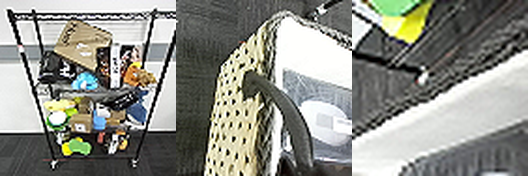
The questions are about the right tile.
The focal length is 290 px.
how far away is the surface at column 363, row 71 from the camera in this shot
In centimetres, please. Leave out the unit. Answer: 158.0
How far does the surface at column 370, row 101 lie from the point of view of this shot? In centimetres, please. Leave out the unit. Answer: 147.2
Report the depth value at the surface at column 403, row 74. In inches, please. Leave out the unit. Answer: 50.7
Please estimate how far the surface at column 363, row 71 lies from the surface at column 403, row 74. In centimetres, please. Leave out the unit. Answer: 37.0
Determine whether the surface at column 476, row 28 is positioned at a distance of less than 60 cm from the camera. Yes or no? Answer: No.
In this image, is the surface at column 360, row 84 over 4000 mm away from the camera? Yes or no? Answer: No.
